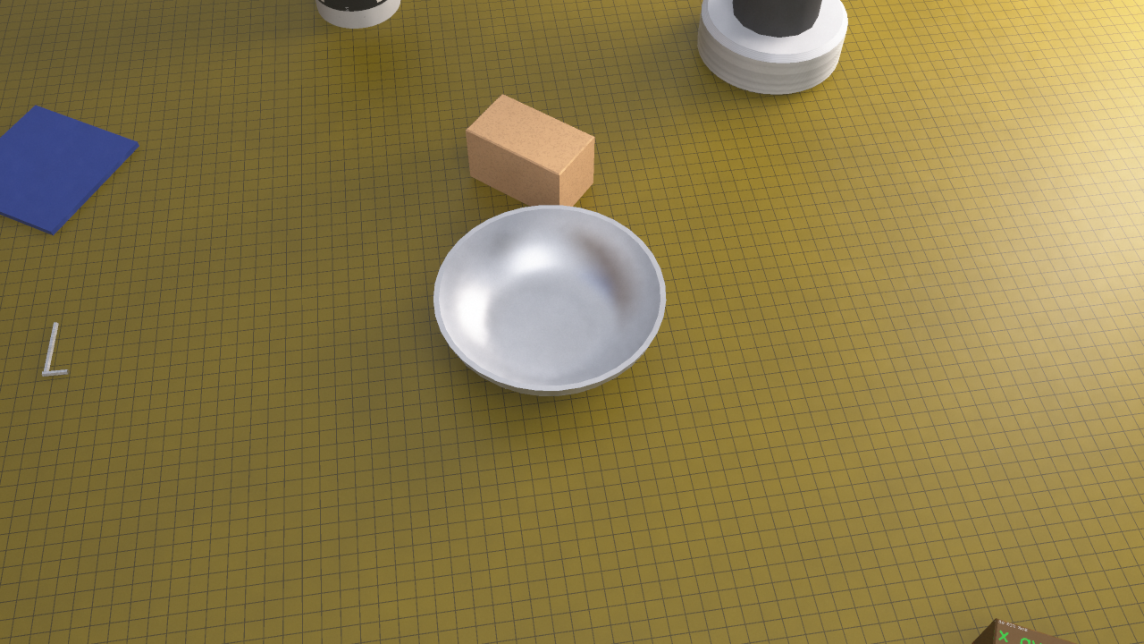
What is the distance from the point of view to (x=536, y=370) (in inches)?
22.72

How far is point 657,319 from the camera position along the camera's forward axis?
558mm

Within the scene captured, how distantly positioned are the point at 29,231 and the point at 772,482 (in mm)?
468

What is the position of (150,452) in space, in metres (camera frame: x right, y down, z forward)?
(-0.222, 0.069, 0.551)

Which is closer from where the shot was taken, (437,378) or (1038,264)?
(437,378)

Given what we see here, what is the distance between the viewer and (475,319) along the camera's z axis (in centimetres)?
59.0

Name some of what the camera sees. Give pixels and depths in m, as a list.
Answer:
- tile (54,166): 0.665 m
- bowl (550,300): 0.605 m

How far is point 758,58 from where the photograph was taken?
27.01 inches

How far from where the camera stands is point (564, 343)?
58.8cm

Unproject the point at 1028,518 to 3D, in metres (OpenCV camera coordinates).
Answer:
(0.232, 0.100, 0.531)

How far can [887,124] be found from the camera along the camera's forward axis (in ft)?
2.284

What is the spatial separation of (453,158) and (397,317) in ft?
0.423

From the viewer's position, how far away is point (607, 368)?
1.861 feet

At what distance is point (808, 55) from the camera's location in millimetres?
686

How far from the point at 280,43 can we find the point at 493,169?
0.212m

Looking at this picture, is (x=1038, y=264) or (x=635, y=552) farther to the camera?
(x=1038, y=264)

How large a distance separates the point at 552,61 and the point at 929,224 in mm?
277

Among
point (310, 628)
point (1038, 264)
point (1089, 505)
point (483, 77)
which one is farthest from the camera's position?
point (483, 77)
